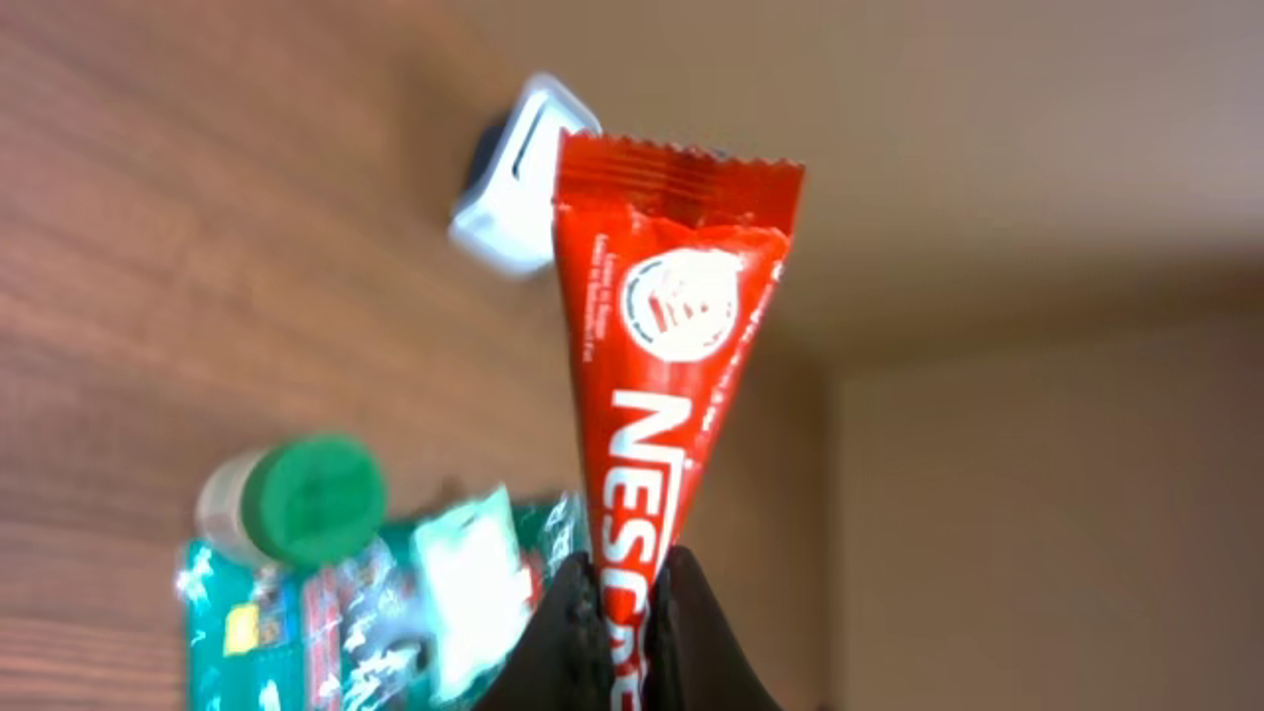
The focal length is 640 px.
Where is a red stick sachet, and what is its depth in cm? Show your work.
Pixel: (674, 230)
Opposite edges: (611, 639), (684, 148)
Apparent size = sqrt((684 - 611)**2 + (639 - 148)**2) = 496 px
Physical size ~ 6.1 cm
Distance from the camera = focal length * physical size / apparent size = 640 * 6.1 / 496 = 7.9 cm
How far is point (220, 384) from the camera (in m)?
0.368
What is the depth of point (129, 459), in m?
0.327
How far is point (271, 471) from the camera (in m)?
0.302
